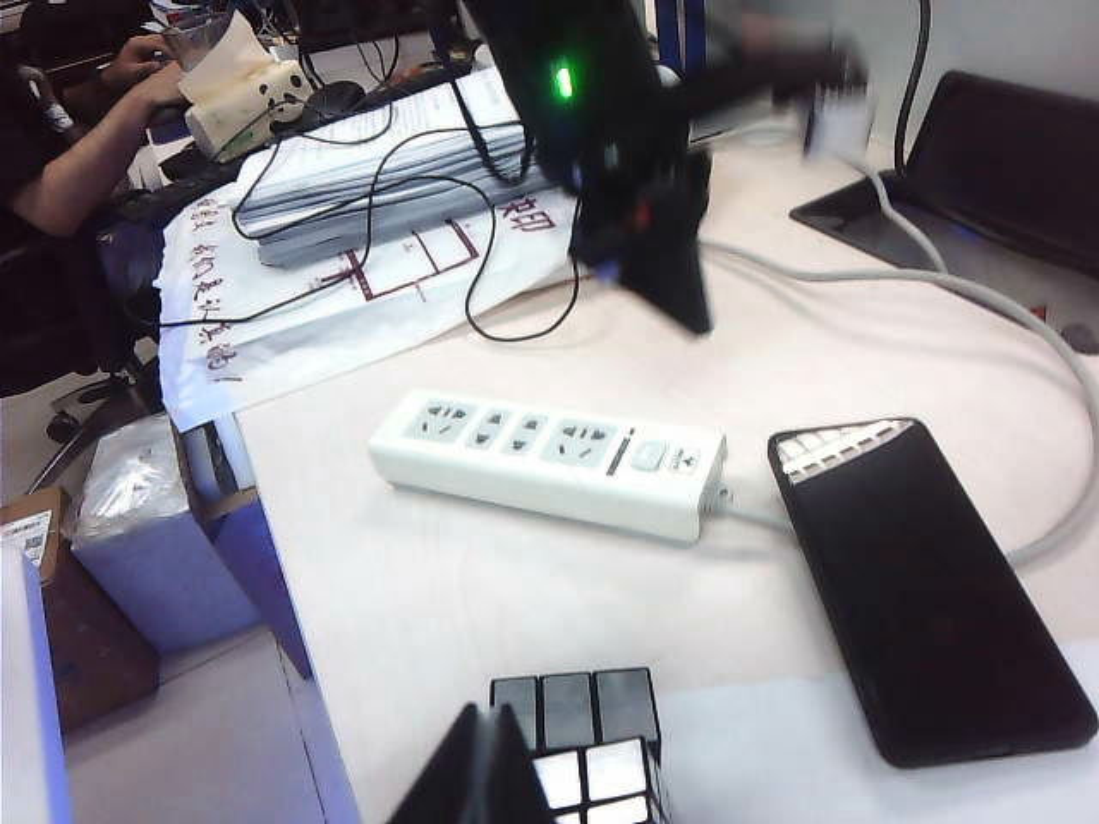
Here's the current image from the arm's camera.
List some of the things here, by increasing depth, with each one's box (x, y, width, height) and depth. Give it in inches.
- black smartphone: [768, 419, 329, 348], 12.3 in
- white power strip: [369, 391, 357, 150], 15.4 in
- paper stack: [237, 70, 313, 198], 25.8 in
- computer mouse: [299, 81, 67, 48], 35.0 in
- white tissue box: [184, 60, 129, 101], 35.6 in
- cardboard box: [0, 488, 160, 243], 48.9 in
- white plastic bag: [76, 414, 113, 128], 49.1 in

